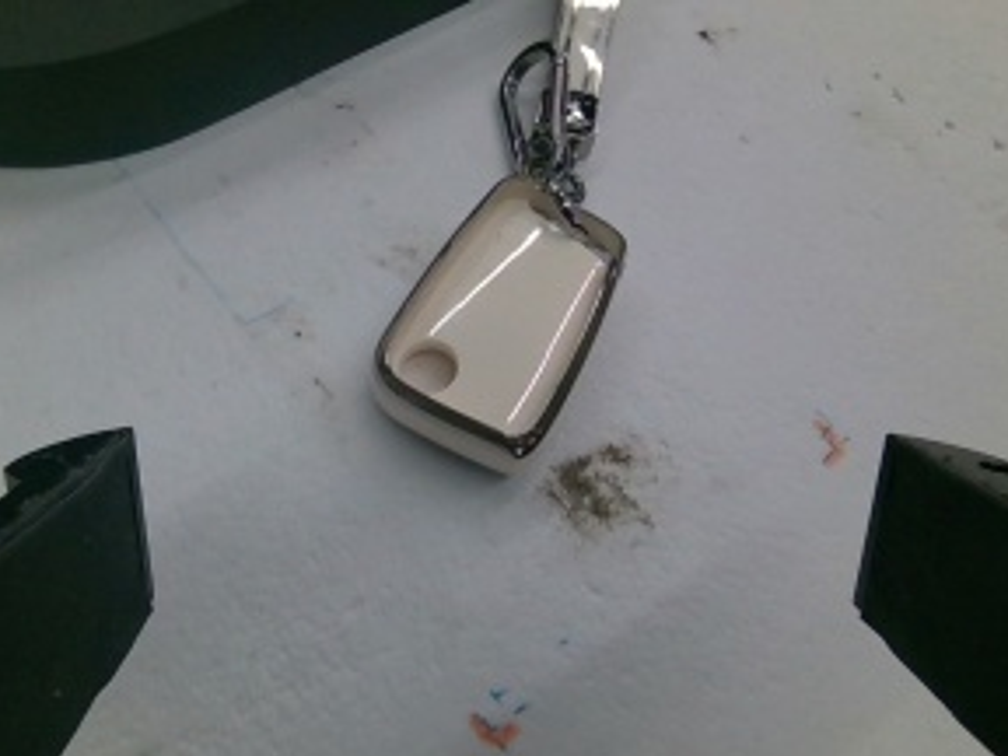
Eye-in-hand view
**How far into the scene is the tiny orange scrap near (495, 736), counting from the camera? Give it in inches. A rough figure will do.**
6

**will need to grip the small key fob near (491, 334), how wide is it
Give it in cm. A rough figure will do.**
4

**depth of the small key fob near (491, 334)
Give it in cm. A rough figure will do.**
16

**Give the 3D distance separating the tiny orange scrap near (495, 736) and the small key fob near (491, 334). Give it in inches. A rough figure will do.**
3

